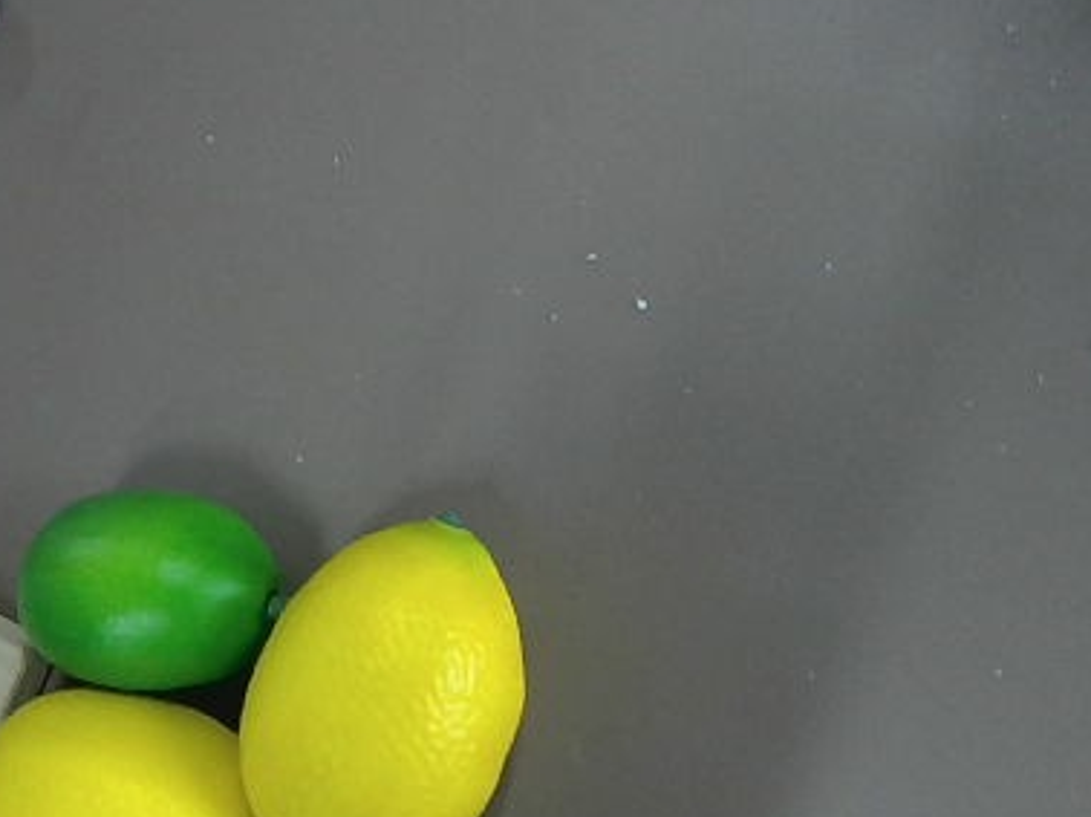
Is the lime near (x=148, y=587) small enough across to fit a 10 centimeters opening?
(1) No
(2) Yes
(2) Yes
Estimate how far from the lens the lime near (x=148, y=587) is.
(1) 18.4 centimeters
(2) 62.2 centimeters
(3) 10.0 centimeters
(4) 33.8 centimeters
(4) 33.8 centimeters
